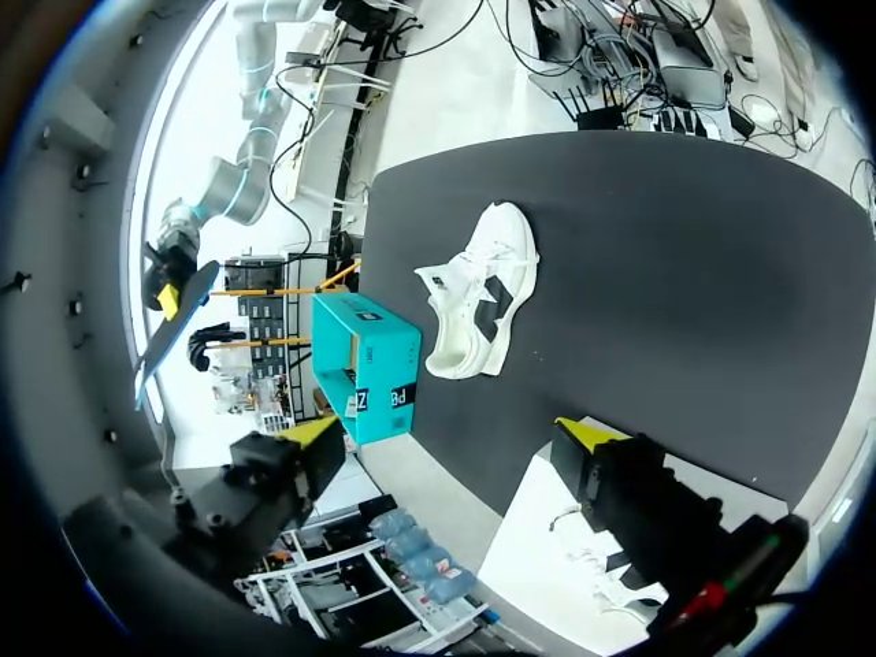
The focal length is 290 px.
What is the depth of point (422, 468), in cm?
212.9
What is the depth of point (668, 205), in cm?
25.1
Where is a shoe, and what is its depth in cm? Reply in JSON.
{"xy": [479, 290], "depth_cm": 40.3}
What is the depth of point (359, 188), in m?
2.787
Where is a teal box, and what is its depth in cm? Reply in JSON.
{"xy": [366, 348], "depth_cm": 57.2}
